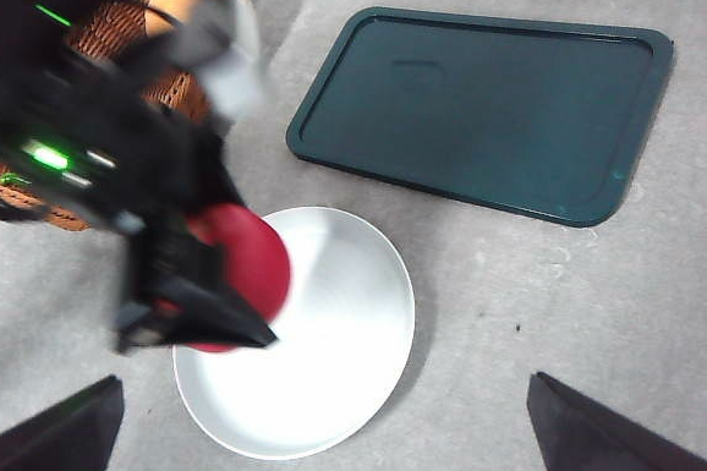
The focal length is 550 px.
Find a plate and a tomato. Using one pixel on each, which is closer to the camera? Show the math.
Plate: at (340, 371), depth ≈ 38.1 cm
Tomato: at (251, 262), depth ≈ 27.6 cm
Comparison: 27.6 < 38.1
Closer: tomato
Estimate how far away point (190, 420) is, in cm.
41.2
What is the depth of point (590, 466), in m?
0.10
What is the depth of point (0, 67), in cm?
20.3
